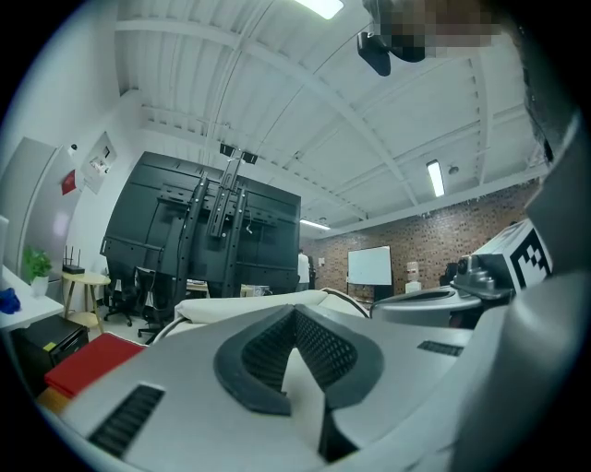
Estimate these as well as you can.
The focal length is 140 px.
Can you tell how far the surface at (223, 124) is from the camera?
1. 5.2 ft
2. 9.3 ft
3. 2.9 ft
1
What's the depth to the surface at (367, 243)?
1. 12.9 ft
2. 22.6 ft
1
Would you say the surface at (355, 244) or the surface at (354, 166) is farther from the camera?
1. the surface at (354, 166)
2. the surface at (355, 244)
2
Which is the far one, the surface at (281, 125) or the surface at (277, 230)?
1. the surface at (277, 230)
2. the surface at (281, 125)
2
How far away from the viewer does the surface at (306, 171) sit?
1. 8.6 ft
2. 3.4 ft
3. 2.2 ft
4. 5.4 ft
1
